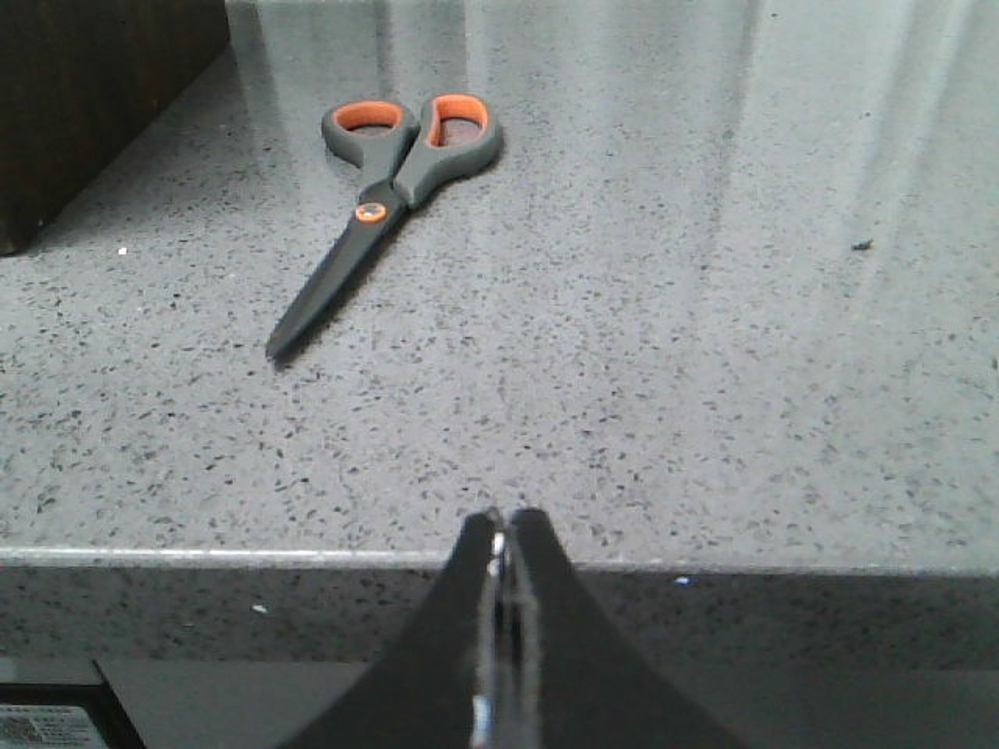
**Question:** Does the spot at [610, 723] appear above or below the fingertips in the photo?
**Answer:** below

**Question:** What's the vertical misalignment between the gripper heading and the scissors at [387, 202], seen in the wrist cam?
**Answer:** 2.6 centimetres up

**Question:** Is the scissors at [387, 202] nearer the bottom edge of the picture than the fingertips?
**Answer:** no

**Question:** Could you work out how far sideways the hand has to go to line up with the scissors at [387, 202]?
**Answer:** 4.1 centimetres left

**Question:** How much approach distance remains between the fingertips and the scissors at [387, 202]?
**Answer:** 18.4 centimetres

